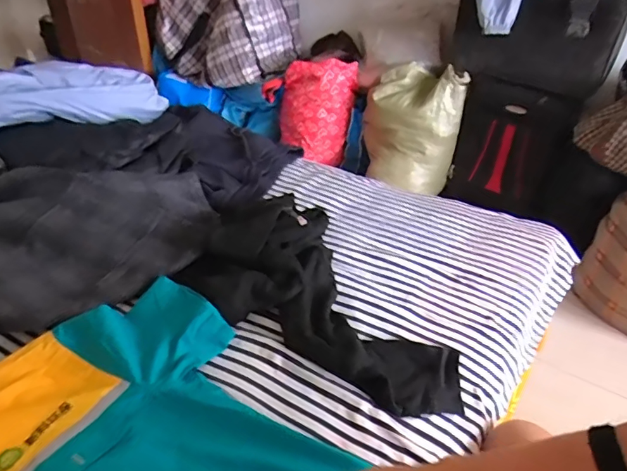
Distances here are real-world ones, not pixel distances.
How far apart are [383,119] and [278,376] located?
4.072 ft

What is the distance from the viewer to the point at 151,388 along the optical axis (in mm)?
645

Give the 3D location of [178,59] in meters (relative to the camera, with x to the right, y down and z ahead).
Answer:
(-0.557, -0.730, 2.083)

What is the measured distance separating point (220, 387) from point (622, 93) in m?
1.359

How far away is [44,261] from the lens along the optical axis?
820 millimetres

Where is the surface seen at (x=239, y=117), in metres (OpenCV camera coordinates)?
(-0.313, -0.504, 2.114)

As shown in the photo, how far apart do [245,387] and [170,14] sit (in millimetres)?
1797

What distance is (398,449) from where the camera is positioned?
58.8 cm

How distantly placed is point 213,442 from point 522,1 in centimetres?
134.6

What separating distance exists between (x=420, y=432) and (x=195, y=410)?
286 mm

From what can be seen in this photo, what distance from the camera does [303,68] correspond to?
1759 millimetres

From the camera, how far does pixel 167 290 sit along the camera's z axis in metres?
0.773

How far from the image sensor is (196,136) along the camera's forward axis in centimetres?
120.2

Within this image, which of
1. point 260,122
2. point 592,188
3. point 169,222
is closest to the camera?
point 169,222

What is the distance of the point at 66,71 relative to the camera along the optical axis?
1.042 m

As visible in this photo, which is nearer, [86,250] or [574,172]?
[86,250]

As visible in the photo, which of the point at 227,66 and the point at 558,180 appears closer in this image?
the point at 558,180

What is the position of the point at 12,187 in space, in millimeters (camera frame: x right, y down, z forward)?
(-528, -83, 905)

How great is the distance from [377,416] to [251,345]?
0.216 metres

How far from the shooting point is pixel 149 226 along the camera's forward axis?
84.5 cm

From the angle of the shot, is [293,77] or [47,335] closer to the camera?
[47,335]

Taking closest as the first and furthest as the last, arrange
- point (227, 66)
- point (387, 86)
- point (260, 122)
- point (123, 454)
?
point (123, 454)
point (387, 86)
point (227, 66)
point (260, 122)

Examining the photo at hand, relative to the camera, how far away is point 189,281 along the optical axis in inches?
30.06
